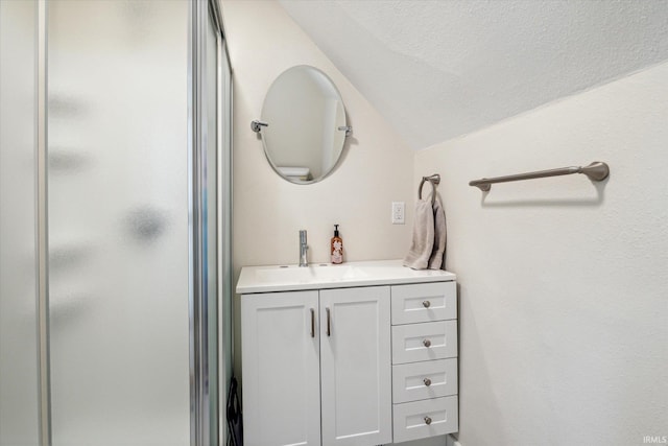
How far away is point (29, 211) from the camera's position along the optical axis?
1.46ft

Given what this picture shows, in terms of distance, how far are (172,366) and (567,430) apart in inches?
43.6

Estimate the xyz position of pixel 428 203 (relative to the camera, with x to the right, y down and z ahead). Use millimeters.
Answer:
(461, -97, 1412)

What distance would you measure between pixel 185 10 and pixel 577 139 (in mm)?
1084

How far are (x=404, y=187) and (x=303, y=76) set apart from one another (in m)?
0.84

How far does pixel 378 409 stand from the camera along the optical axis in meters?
1.21

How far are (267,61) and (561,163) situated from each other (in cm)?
141

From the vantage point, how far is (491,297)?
3.69 feet

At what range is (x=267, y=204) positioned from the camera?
1.54 m

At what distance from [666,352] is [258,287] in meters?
1.11

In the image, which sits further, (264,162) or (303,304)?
(264,162)

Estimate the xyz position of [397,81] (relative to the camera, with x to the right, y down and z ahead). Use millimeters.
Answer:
(282, -629, 1292)

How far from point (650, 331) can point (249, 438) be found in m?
1.25

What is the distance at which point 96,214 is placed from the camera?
1.93 ft

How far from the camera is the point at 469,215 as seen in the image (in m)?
1.25

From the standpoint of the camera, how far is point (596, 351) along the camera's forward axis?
761 millimetres

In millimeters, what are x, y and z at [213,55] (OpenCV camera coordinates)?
(-441, -611, 1058)

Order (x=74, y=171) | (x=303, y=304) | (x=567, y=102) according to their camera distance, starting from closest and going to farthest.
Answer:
(x=74, y=171), (x=567, y=102), (x=303, y=304)

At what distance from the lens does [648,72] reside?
64 cm

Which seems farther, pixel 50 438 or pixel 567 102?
pixel 567 102

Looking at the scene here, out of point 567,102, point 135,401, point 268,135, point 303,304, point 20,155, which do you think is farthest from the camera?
point 268,135

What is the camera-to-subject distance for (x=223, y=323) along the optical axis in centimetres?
121

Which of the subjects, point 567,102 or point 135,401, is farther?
point 567,102
